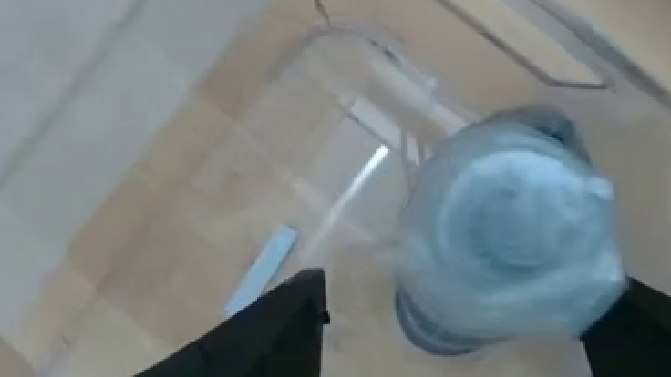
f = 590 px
Operator: I wonder if pixel x=637, y=365 is further away from the camera than pixel x=347, y=270. Yes or no?
Robot: no
Operator: Estimate the camera's range to pixel x=600, y=139. Answer in centimetres. Just the number.
Robot: 22.5
Operator: I need to know: is pixel x=79, y=132 nearer the camera than pixel x=544, y=368 is? Yes or no?
Robot: no
Operator: Could you check if pixel x=276, y=148 is closer to the camera than 40 centimetres? Yes or no?
Robot: yes
Operator: Is the gap between the camera and pixel x=190, y=161 smaller than 50 centimetres? Yes or no?
Robot: yes
